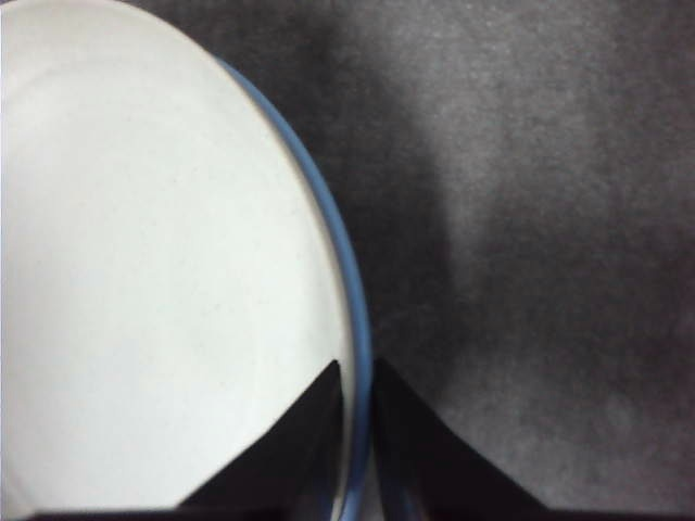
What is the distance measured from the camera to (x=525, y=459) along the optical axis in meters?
0.126

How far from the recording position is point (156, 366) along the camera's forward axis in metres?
0.162

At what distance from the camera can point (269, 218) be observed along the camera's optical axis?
0.142 m

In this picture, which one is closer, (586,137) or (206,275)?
(586,137)

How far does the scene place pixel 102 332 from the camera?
0.558 ft

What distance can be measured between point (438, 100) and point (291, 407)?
9.3 cm

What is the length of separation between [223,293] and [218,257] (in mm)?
11

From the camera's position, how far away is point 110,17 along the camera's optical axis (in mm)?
136

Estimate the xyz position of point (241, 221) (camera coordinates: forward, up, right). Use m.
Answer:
(0.147, 0.011, -0.034)

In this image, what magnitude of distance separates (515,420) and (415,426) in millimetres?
51

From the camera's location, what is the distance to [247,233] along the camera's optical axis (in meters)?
0.147

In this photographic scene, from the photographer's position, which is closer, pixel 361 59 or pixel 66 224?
pixel 361 59

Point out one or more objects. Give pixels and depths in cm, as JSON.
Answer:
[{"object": "white plate", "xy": [140, 271], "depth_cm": 16.4}]

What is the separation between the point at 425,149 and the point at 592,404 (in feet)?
0.261

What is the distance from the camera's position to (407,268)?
140 mm

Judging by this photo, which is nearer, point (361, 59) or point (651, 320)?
point (651, 320)

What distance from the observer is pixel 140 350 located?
6.47 inches

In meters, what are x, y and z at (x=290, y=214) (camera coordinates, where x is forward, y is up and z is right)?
(0.138, 0.013, -0.019)
